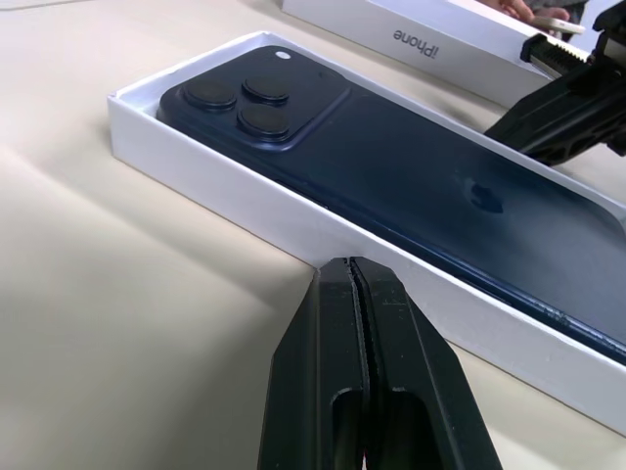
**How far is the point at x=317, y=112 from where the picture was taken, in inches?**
5 in

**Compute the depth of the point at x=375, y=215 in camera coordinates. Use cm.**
10 cm

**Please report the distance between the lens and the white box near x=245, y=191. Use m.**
0.10 m

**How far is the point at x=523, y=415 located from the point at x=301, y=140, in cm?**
9 cm

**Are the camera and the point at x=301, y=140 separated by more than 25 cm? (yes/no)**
no

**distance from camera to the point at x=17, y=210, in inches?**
4 in

